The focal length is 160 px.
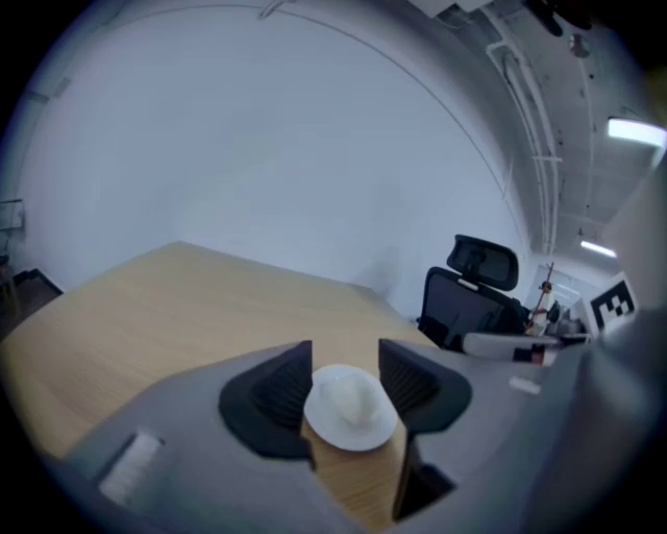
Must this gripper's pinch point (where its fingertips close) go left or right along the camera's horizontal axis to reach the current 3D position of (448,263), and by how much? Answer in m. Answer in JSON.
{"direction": "right", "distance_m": 0.539}

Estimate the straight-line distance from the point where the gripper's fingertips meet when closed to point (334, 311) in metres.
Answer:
0.392

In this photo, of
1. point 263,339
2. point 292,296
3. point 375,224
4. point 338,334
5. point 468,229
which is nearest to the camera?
point 263,339

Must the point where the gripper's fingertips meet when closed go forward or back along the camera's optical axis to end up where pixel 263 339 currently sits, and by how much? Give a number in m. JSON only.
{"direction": "forward", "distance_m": 0.167}

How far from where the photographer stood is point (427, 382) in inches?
2.41

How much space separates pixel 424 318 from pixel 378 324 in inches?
21.19

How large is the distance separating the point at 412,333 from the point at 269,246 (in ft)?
2.168

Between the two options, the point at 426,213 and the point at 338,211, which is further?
the point at 426,213

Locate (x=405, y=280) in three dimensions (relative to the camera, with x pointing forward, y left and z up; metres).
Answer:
(0.974, -0.450, -0.092)

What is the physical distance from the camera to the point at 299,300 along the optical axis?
47.6cm

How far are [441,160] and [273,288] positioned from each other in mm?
1245

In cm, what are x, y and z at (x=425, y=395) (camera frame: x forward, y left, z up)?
(6.1, -4.6, -6.7)

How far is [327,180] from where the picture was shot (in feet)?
2.125

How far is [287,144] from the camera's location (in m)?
0.549

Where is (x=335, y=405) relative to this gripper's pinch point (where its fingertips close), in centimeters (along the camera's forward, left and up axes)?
(9.0, 1.1, -16.6)

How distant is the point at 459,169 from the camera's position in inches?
35.45

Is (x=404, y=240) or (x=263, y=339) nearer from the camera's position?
(x=263, y=339)

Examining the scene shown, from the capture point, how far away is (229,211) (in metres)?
0.549

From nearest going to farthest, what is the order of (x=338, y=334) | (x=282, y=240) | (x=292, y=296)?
1. (x=338, y=334)
2. (x=292, y=296)
3. (x=282, y=240)

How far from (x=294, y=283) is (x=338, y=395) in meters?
0.430

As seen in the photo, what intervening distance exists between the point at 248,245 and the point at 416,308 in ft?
3.829

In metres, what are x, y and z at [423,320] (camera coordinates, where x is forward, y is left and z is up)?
(0.866, -0.532, -0.336)

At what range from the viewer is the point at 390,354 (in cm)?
9.7

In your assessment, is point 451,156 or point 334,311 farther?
point 451,156

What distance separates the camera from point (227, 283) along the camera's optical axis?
40.1cm

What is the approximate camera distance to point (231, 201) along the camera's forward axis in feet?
1.781

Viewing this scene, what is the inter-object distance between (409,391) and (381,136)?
97.1cm
